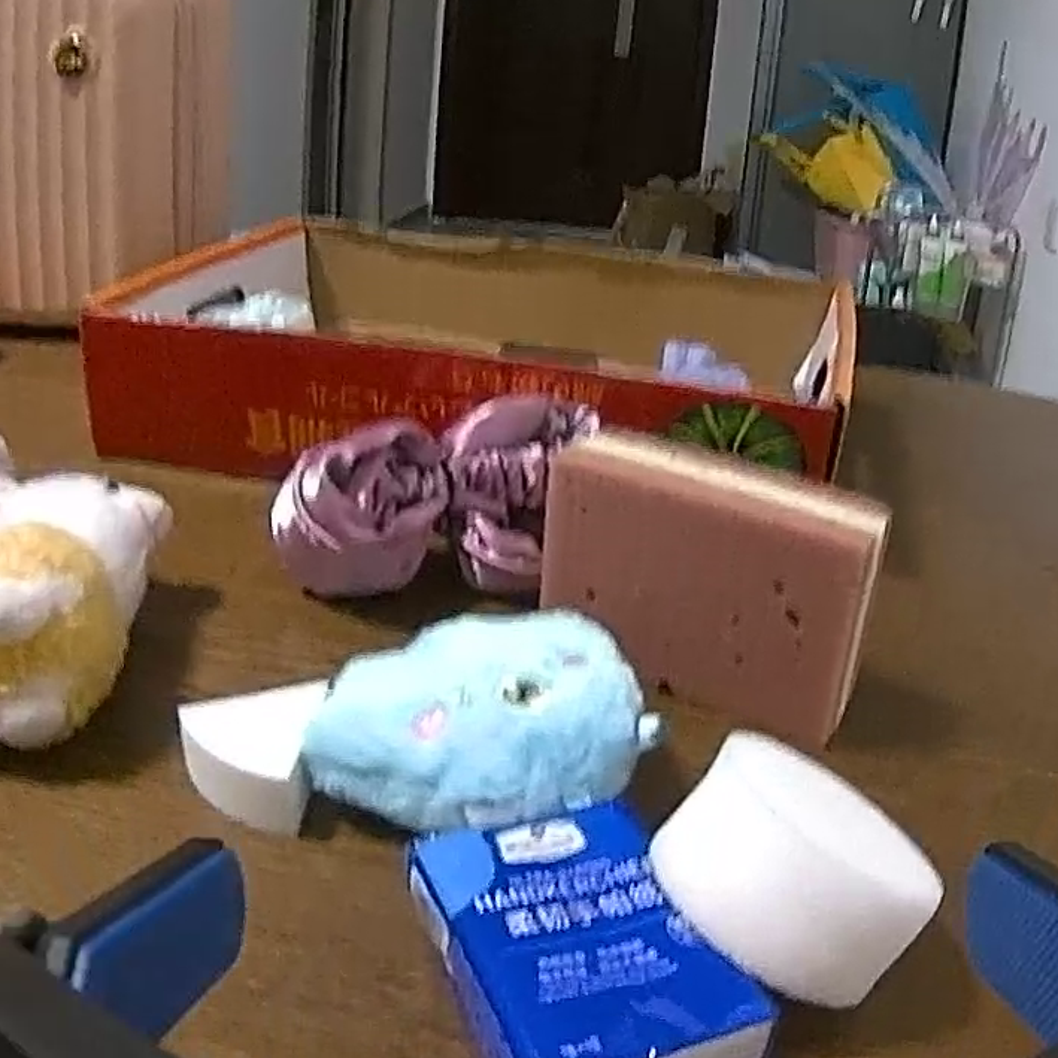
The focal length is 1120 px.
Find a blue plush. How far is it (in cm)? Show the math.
Position in the image: (494, 721)
Edge pixels: (303, 757), (641, 690)
Apparent span = sqrt((641 - 303)**2 + (757 - 690)**2) = 345 px
Actual span ~ 8.8 cm
Depth = focal length * actual span / apparent span = 1120 * 8.8 / 345 = 28.6 cm
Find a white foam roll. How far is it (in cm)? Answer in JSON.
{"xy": [793, 876], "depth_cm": 21.5}
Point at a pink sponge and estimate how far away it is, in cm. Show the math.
Position in the image: (725, 572)
Edge pixels: (545, 534), (863, 631)
Apparent span = sqrt((863 - 545)**2 + (631 - 534)**2) = 332 px
Actual span ~ 10.2 cm
Depth = focal length * actual span / apparent span = 1120 * 10.2 / 332 = 34.4 cm
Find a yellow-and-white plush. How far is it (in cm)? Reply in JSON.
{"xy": [5, 627], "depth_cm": 26.1}
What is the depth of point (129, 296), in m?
0.472
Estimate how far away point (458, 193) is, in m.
4.824
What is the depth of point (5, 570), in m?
0.267
